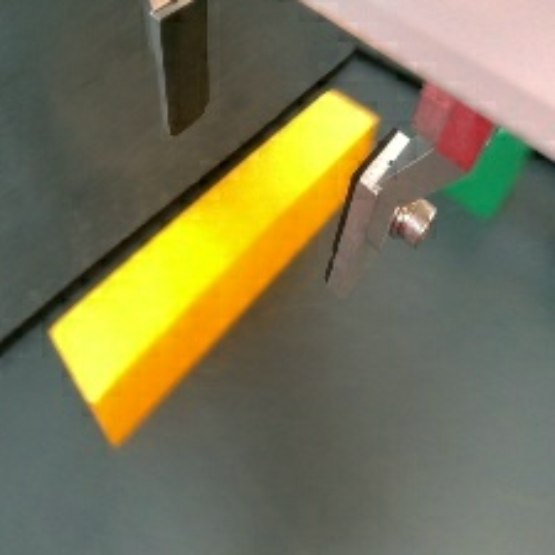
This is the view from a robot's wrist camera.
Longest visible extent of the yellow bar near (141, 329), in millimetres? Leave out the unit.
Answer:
198
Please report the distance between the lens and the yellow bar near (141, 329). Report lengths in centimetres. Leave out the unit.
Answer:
16.8
